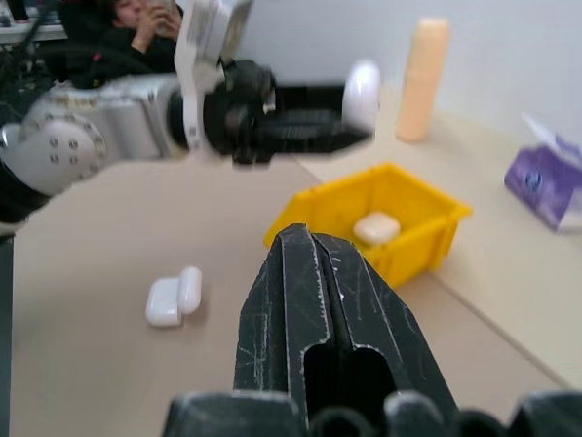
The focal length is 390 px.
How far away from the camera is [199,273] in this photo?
1.150 feet

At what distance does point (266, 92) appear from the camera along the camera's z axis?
26.7 centimetres

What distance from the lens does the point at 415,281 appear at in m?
0.395

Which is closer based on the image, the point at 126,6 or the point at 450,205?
the point at 450,205

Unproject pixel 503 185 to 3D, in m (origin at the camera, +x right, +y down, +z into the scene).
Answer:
(0.306, -0.047, 0.561)

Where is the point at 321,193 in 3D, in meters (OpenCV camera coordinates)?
(0.030, -0.025, 0.389)

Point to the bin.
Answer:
(416, 218)

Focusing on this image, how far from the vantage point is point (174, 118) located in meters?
0.267

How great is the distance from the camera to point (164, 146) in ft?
0.911

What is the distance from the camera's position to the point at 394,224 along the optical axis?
433mm

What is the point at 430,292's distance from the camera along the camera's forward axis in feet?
1.258

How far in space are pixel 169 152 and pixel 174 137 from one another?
0.015m

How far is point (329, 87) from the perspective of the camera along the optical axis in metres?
0.263

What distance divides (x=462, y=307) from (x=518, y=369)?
0.068 meters

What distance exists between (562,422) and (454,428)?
0.039 feet

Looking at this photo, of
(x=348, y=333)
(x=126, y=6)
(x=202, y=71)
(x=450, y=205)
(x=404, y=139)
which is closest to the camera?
(x=348, y=333)

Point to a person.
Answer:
(140, 16)

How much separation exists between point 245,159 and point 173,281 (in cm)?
15.0

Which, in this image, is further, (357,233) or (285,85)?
(357,233)
